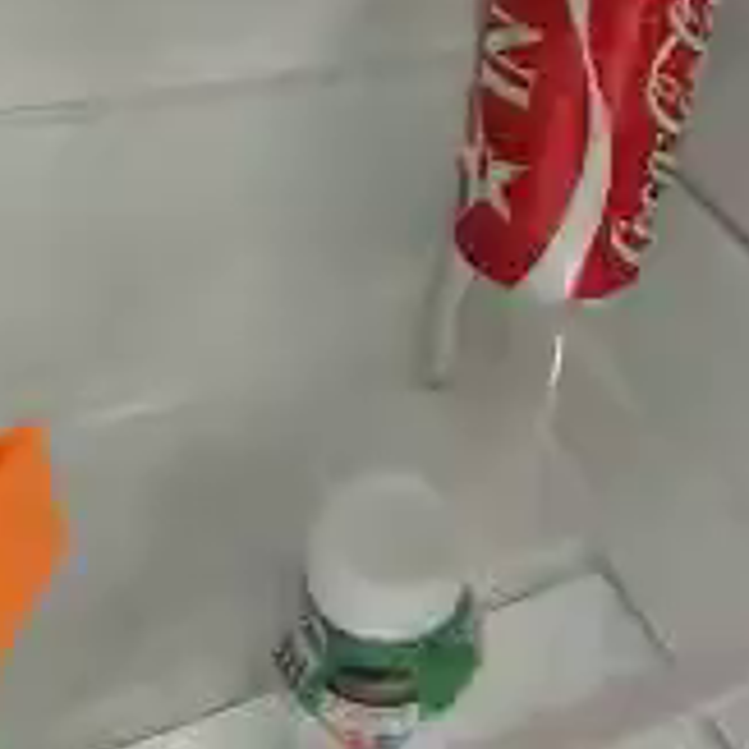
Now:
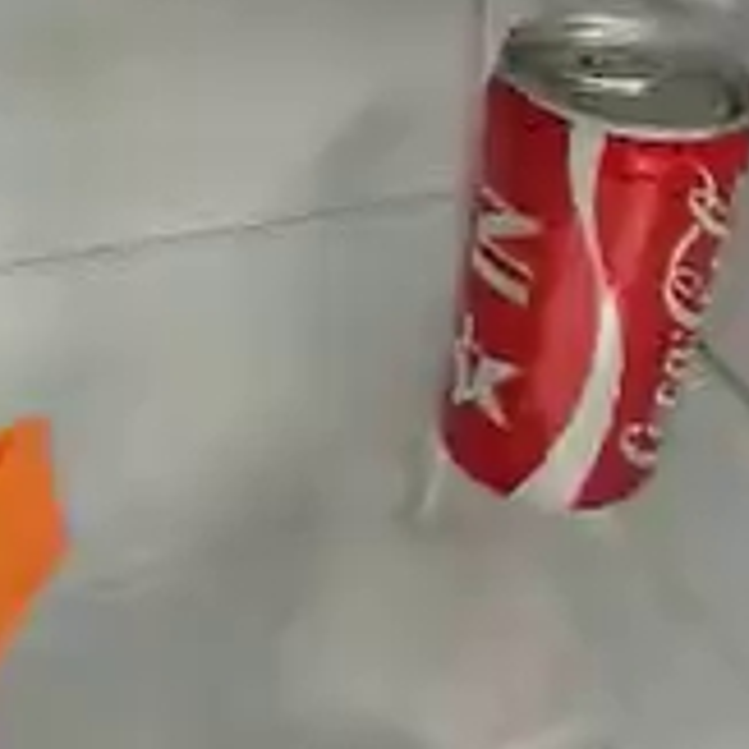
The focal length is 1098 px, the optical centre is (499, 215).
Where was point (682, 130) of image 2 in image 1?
out of view
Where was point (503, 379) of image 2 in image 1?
[509, 179]
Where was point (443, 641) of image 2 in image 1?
[456, 466]
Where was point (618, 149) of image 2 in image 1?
out of view
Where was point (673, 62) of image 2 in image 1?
out of view
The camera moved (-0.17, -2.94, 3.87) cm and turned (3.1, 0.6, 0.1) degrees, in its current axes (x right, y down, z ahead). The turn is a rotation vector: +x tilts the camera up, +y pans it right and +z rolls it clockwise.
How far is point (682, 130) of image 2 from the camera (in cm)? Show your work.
In image 1: out of view, so can't triangulate
Estimated depth ≈ 20.6 cm
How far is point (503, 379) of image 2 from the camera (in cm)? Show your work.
In image 1: (509, 179)
Lens distortion: small
Without the rotation = (509, 179) rotated by (-3.1, -0.6, -0.1) degrees = (497, 238)
Disparity in y = 238 - 379 = -141 px
Pixels from centre = 238 - 215 = 23 px
Depth = (focal length * move down - pixels from centre * move ahead) / disparity = (1098 * (-2.94) - 23 * 3.87) / (-141) = (-3228.12 - 89.01) / (-141) = -3317.13 / (-141) = 23.5 cm
